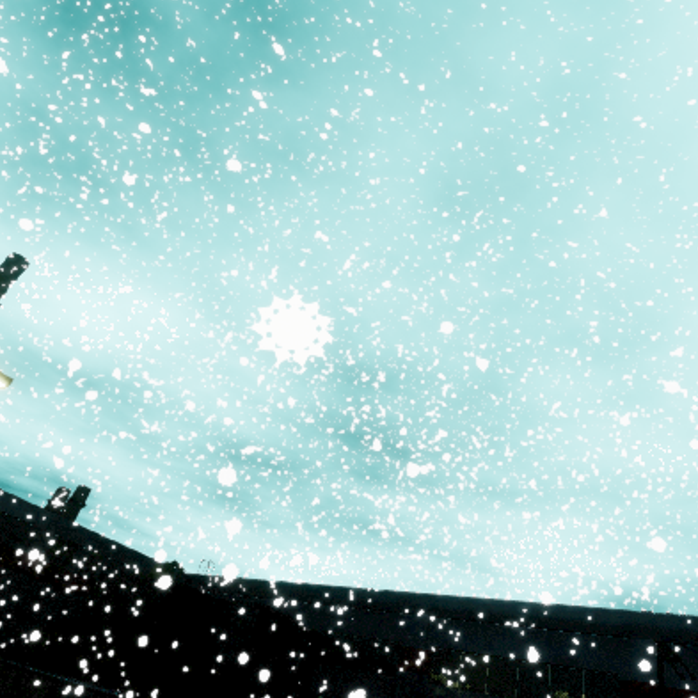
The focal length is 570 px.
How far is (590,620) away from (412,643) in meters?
9.20

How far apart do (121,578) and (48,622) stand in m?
12.5

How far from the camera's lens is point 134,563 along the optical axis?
141ft

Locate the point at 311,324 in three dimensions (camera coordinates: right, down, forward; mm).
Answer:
(-66, -63, 1185)

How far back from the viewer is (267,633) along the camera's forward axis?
95.4 feet

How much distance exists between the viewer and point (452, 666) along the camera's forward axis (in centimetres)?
2873

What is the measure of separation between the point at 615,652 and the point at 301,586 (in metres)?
19.1

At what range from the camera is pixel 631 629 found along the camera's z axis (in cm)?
2395

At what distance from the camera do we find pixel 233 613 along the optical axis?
2779 cm

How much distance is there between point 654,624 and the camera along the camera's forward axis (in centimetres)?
2347

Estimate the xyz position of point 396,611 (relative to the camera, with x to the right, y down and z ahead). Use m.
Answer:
(2.87, 13.37, 31.94)

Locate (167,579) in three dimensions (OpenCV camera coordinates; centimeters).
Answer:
(-249, 318, 905)

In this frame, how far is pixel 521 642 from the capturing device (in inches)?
1061

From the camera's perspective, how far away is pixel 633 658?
23440 millimetres

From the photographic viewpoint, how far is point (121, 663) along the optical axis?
25617 millimetres

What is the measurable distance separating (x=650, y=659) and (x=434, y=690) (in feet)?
33.5
